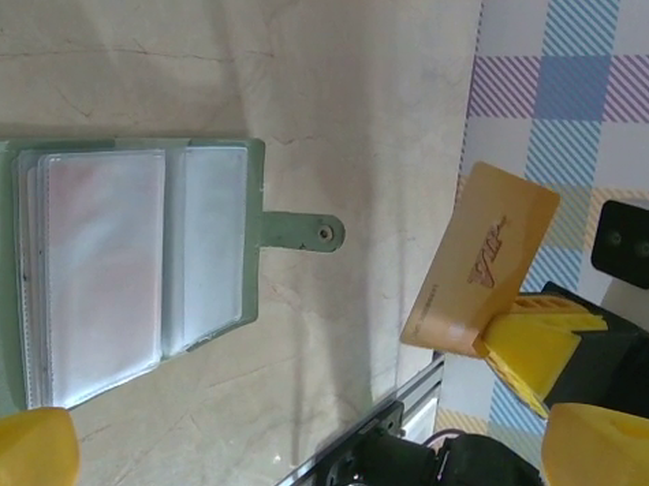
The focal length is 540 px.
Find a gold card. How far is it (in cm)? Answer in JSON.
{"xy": [500, 219], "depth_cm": 23.2}
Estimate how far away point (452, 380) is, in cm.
80.8
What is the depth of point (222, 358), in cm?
30.2
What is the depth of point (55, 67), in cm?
18.7
